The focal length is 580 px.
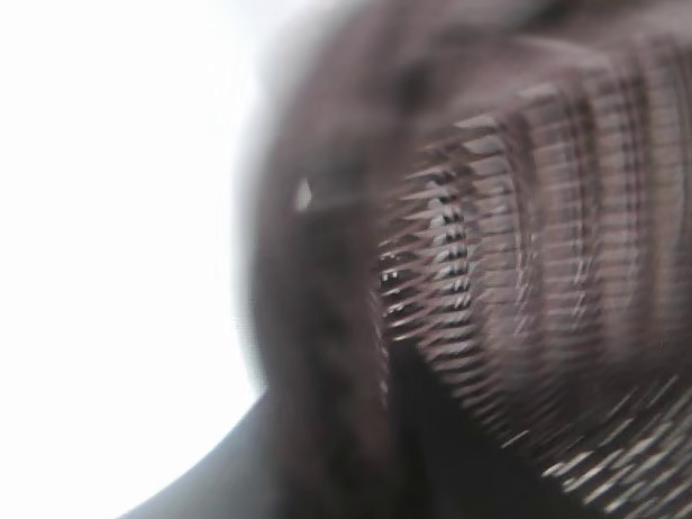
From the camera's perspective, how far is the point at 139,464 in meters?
0.19

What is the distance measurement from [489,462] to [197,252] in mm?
120

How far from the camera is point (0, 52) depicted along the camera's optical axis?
14.8 centimetres

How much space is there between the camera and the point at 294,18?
0.533 feet

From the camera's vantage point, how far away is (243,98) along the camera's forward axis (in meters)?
0.17

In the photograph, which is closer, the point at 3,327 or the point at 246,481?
the point at 246,481

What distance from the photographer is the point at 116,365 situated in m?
0.18

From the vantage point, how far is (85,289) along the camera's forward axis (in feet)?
0.56

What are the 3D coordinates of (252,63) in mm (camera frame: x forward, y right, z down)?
(163, -26, -55)

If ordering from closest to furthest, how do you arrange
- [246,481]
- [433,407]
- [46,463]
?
1. [246,481]
2. [433,407]
3. [46,463]

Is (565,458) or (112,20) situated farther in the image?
(565,458)

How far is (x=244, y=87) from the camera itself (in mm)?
164

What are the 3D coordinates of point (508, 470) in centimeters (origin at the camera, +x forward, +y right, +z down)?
(7.5, 2.1, 2.7)

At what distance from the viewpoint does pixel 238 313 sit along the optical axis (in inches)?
7.19

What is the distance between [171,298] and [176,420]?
41 mm

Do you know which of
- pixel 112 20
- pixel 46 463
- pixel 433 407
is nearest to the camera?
pixel 433 407

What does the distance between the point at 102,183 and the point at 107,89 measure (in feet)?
0.08

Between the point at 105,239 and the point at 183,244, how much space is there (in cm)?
2.1

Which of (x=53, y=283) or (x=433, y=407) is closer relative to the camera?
(x=433, y=407)

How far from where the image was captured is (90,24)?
0.15 metres

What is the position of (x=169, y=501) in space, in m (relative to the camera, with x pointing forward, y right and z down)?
(0.066, -0.020, 0.027)

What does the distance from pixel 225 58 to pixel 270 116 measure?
1.9 centimetres

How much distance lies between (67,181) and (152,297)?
40mm
